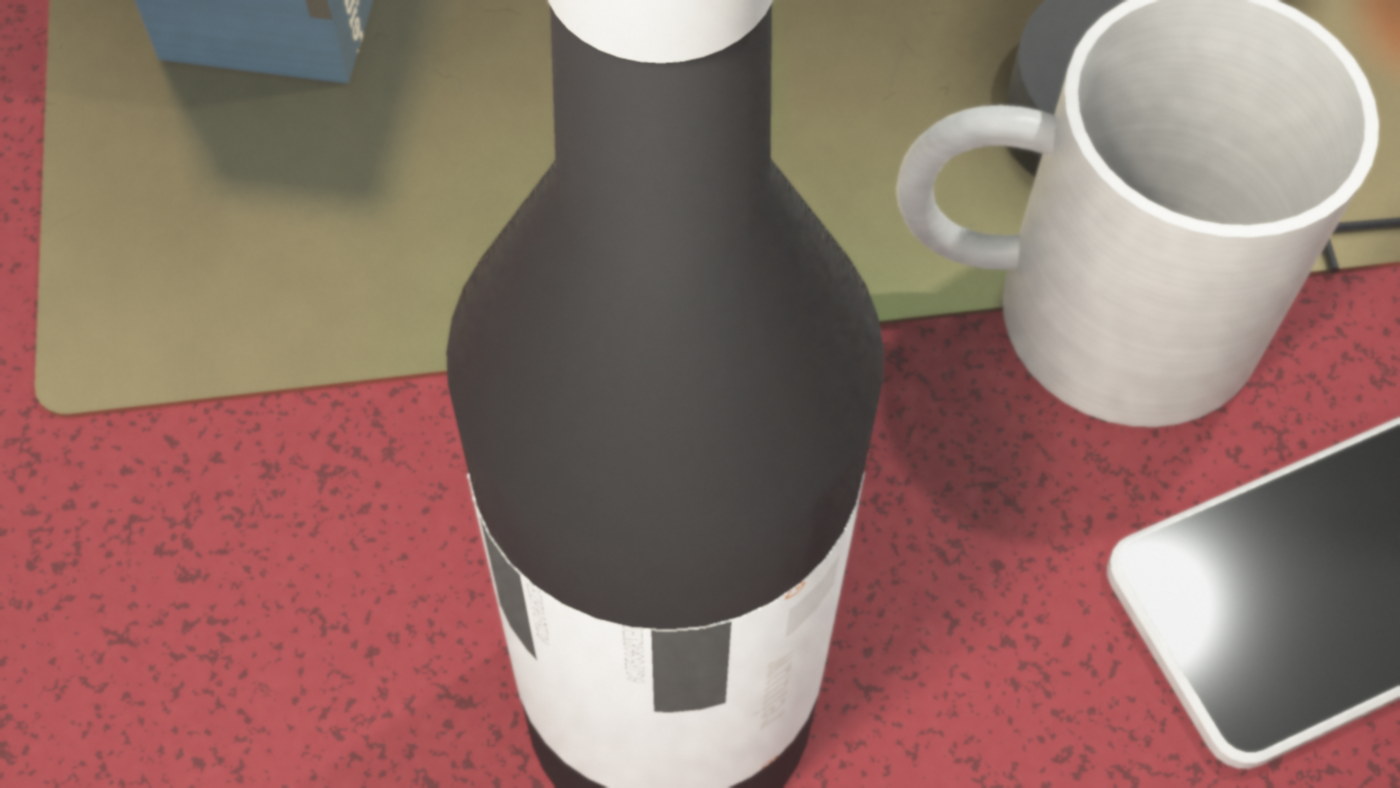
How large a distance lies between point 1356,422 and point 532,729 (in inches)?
9.92

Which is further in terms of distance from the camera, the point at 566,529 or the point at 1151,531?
the point at 1151,531

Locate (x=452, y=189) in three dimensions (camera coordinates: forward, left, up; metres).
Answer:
(0.554, 0.075, 0.062)

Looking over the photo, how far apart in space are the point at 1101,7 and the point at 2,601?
1.198ft

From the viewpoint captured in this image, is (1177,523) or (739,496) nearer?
(739,496)

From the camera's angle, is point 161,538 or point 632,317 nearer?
point 632,317

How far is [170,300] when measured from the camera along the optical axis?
53.4 centimetres

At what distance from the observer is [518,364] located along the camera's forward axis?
289 mm

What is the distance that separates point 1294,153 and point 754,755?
221mm

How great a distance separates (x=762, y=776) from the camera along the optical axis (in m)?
0.439

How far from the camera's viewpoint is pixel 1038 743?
1.564 feet

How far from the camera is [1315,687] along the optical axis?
18.74 inches

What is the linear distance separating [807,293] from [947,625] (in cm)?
22.7

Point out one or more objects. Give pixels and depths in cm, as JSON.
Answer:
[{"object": "mug", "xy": [1191, 147], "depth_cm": 52.0}]

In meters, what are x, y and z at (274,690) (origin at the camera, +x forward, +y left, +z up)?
(0.481, 0.112, -0.078)

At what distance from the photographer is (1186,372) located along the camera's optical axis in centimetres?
49.0

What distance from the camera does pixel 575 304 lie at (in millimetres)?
274

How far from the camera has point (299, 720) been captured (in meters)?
0.477
